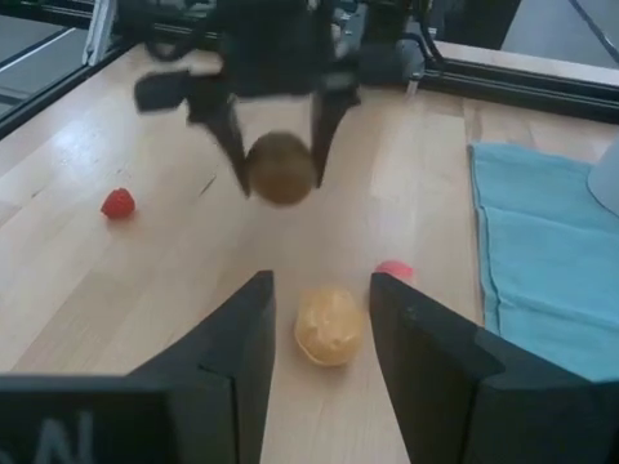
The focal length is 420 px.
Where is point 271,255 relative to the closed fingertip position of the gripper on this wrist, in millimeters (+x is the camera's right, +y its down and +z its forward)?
(-33, 1, 226)

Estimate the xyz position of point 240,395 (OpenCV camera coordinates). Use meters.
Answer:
(-0.012, 0.027, 0.070)

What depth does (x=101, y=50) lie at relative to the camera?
0.546 metres

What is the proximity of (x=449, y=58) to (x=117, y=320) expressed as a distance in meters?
0.557

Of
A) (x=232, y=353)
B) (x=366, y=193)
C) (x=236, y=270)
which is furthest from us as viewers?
(x=366, y=193)

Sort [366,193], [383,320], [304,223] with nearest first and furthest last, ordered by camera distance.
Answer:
[383,320] < [304,223] < [366,193]

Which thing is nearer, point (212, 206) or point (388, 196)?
point (212, 206)

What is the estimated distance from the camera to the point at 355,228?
1.210ft

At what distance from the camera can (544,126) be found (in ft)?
1.749

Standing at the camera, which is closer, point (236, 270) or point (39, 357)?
point (39, 357)

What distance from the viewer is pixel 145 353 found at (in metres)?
0.264

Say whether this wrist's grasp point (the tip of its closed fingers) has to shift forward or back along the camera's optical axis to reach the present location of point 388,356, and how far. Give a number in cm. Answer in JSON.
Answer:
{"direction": "back", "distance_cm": 1.8}

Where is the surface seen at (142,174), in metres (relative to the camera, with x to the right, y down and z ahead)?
(-0.160, -0.055, 0.389)

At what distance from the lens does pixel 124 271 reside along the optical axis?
1.007ft

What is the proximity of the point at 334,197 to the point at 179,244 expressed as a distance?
5.84 inches

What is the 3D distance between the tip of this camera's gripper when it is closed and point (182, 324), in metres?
0.199

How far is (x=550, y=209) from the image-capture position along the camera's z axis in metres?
0.412

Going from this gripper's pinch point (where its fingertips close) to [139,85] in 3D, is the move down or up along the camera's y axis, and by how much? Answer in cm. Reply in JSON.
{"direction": "up", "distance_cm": 11.5}

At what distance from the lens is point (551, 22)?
3.197 meters

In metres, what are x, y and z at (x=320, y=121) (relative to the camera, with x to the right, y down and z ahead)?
(0.007, -0.077, 0.295)

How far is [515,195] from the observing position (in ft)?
1.386

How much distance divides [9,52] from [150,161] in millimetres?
2952

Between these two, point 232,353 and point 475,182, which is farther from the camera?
point 475,182

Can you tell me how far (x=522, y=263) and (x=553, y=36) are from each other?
131.38 inches

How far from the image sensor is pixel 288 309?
30.2 cm

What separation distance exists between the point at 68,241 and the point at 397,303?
1.032ft

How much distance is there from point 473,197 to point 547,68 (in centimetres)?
36.3
